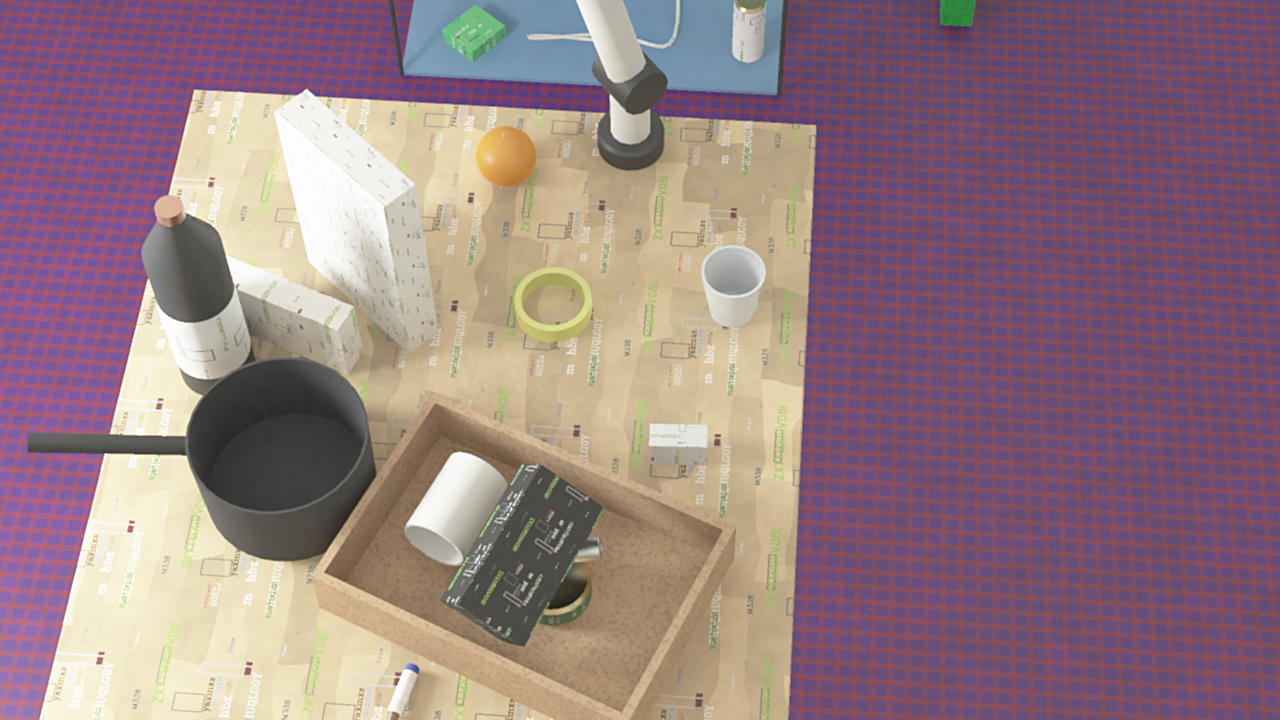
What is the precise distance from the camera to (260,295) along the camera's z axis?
253.4 centimetres

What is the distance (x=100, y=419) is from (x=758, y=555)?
137.7 centimetres

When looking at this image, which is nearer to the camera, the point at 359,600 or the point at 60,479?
the point at 359,600

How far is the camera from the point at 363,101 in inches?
110.72

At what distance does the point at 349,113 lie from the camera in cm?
280.2

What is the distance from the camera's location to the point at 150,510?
2491 mm

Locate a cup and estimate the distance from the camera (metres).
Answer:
[732,284], 2.634 metres

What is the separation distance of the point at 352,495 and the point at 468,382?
236 mm

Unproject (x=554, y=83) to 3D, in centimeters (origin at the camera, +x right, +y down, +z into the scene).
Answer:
(-14.7, -47.4, 378.4)

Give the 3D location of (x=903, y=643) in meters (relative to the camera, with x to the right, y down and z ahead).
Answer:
(0.383, 0.412, 3.204)

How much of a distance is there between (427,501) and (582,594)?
0.645ft

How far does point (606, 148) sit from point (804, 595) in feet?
2.786

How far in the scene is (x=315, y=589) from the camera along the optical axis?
7.820 feet

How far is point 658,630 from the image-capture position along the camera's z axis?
7.876 ft

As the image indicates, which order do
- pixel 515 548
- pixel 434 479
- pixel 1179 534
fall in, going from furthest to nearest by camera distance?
pixel 1179 534 > pixel 434 479 > pixel 515 548

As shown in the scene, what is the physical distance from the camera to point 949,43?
12.549 ft

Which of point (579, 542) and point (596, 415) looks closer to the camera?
point (579, 542)

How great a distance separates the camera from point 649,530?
246.8 centimetres
